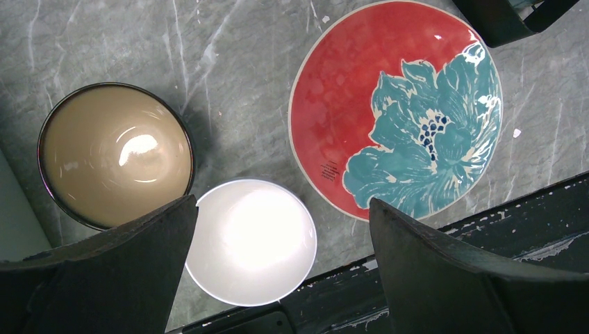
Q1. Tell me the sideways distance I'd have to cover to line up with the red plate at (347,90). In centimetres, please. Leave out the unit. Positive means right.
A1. 6

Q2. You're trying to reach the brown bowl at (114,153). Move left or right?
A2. left

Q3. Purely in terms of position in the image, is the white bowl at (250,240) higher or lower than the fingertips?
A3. Lower.

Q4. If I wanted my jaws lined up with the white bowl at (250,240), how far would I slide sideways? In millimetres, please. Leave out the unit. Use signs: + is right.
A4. -40

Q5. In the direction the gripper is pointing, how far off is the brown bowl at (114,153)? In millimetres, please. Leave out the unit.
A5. 110

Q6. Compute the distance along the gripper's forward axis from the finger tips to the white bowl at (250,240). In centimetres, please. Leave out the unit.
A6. 6

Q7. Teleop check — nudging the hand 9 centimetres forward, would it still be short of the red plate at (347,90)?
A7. Yes.

